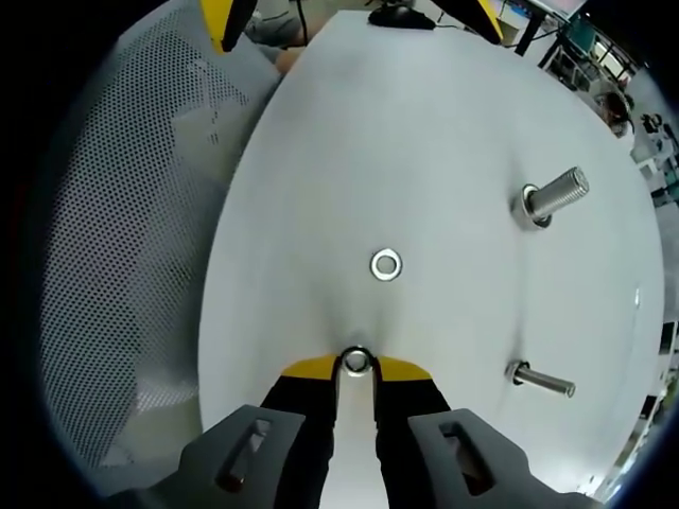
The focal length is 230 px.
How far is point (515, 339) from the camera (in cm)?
11.7
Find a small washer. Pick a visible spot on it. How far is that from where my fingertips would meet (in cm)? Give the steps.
Where the fingertips would meet: at (354, 361), depth ≈ 12.5 cm
Small washer: at (387, 253), depth ≈ 13.0 cm
Forward = object depth - fingertip depth = 13.0 - 12.5 = 0.5 cm
Right of the fingertips ≈ 1.9 cm
Down from the fingertips ≈ -6.5 cm
Straight-line distance = √(forward² + right² + down²) = √(0.5² + 1.9² + (-6.5)²) = 6.8 cm
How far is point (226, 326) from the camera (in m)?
0.125
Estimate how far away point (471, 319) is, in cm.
12.2
